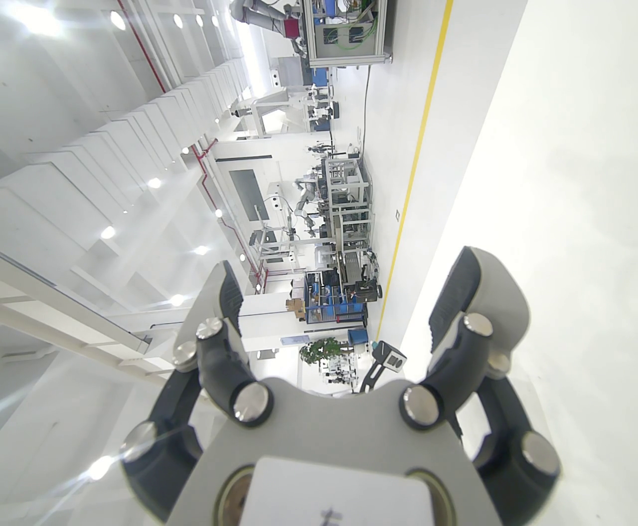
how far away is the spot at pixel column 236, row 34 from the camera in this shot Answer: About 591 cm from the camera.
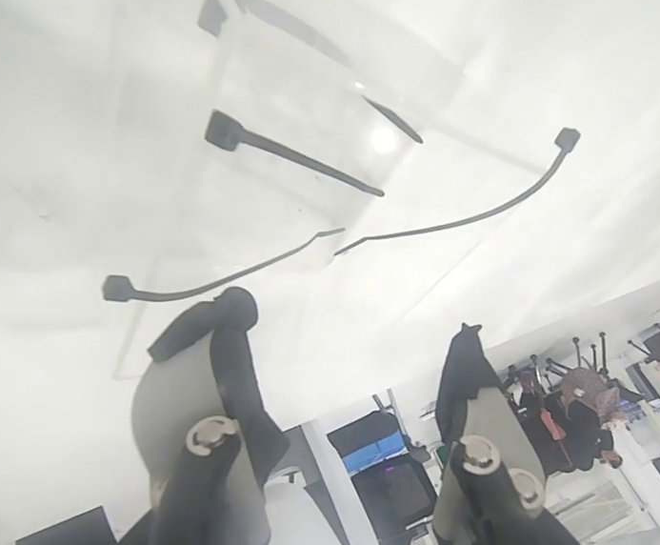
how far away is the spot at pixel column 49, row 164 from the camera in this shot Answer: About 11 cm from the camera.
